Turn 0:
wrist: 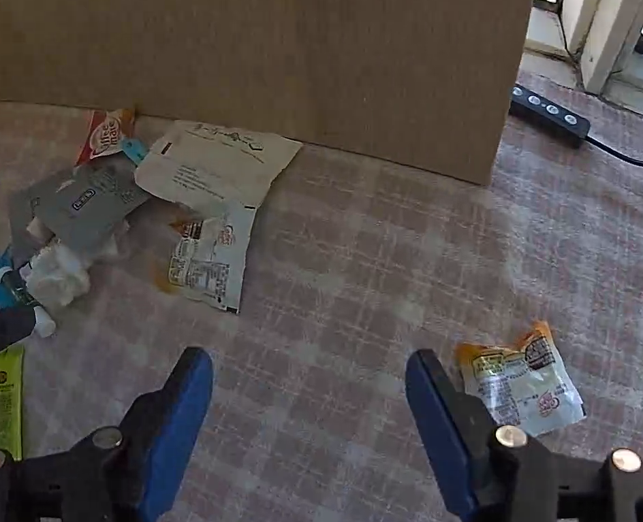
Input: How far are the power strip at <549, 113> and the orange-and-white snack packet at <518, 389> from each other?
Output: 152 mm.
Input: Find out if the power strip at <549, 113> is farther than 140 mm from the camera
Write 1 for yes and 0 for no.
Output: 1
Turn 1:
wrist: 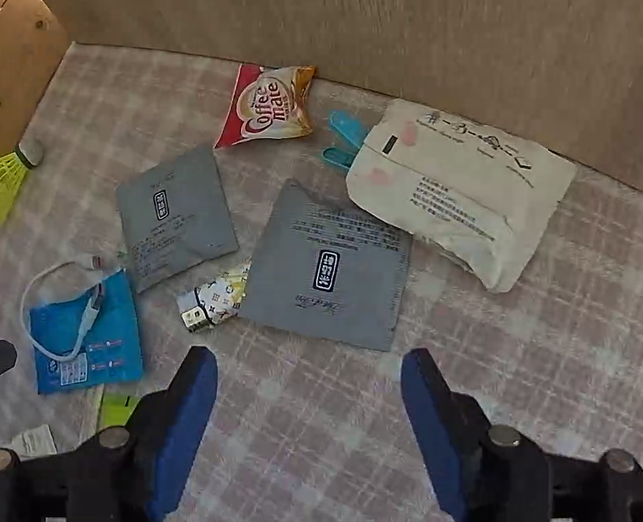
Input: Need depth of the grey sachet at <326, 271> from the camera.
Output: 190 mm.
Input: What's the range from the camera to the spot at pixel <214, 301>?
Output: 202 mm.
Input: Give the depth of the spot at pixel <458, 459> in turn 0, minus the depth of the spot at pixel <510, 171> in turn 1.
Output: -98 mm.
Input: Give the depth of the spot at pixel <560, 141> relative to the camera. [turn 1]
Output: 162 mm.
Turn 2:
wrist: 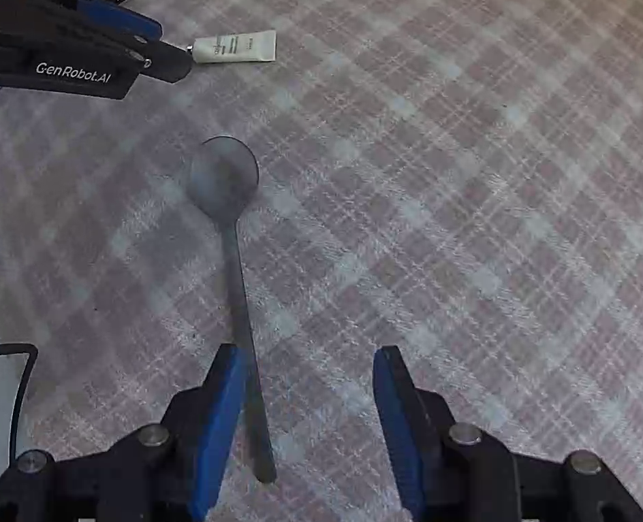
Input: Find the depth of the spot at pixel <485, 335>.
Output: 155 mm.
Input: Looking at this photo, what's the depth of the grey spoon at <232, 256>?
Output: 179 mm.
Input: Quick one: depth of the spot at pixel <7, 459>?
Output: 162 mm.
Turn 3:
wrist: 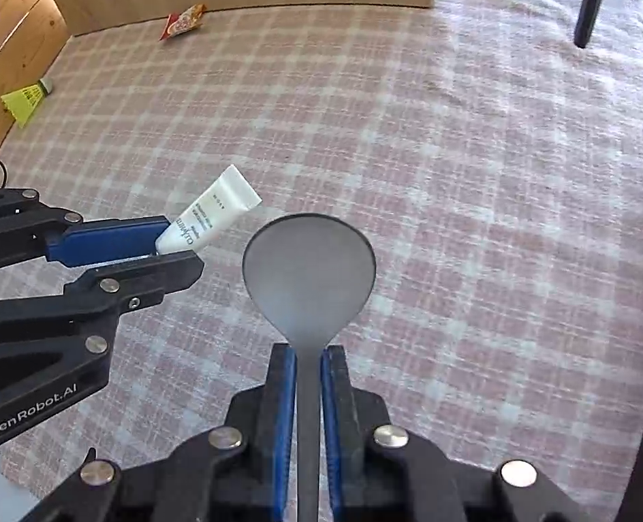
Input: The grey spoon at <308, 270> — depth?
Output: 126 mm.
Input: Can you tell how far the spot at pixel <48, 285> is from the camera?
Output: 308 mm.
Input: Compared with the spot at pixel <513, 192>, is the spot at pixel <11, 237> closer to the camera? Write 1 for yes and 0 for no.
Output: 1
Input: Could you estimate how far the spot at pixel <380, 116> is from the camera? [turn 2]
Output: 189 mm.
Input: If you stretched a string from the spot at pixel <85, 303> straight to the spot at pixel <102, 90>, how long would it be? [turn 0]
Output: 152 mm.
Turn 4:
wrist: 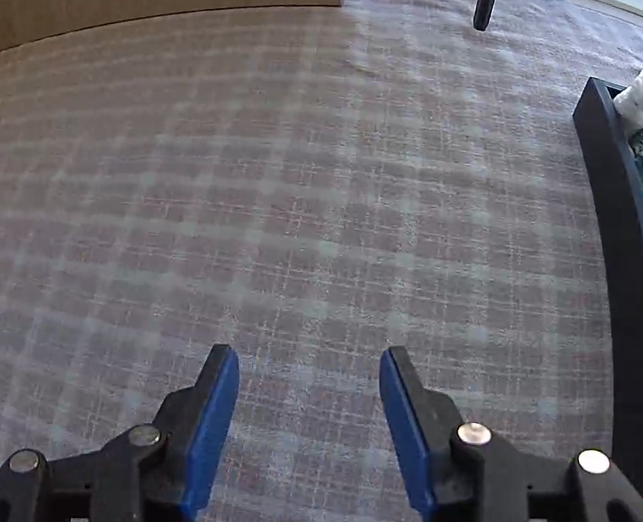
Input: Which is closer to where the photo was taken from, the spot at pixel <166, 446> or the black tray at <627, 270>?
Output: The spot at pixel <166, 446>.
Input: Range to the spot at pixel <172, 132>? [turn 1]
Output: 238 mm.
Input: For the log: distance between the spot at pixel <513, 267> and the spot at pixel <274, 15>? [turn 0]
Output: 163 mm.
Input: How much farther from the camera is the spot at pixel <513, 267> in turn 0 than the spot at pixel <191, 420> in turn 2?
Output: 108 mm.
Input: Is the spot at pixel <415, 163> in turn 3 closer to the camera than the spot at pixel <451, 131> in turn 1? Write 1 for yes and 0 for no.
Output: 0
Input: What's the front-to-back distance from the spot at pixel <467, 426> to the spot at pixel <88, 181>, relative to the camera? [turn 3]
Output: 145 mm.
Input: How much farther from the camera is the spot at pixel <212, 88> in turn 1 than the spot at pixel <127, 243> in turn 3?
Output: 65 mm.
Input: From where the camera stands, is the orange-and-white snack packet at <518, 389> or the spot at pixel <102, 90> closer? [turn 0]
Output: The orange-and-white snack packet at <518, 389>.
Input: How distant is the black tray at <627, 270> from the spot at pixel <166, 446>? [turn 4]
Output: 230 mm.
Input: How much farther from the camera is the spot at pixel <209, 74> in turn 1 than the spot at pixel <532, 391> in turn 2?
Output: 95 mm.
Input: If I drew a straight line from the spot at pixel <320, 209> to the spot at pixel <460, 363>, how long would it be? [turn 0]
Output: 105 mm.
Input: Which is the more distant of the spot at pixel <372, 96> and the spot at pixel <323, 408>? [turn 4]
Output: The spot at pixel <372, 96>.
